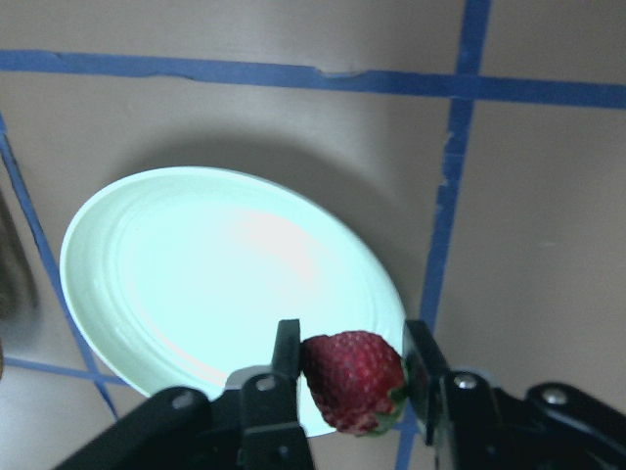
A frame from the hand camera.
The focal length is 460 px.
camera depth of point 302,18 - 0.190 metres
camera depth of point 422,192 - 0.221 metres
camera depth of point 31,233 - 0.286 metres
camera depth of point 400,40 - 0.188 metres
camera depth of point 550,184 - 0.208 metres
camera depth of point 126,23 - 0.205 metres
